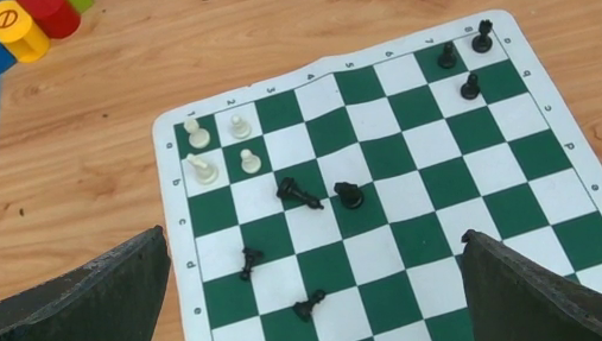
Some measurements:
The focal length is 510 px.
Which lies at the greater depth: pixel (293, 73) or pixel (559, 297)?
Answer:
pixel (293, 73)
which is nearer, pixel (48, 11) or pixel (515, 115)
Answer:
pixel (515, 115)
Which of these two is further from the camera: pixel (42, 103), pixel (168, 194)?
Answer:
pixel (42, 103)
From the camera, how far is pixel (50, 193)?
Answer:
45.0 cm
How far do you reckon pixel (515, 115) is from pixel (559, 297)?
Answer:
34.5 cm
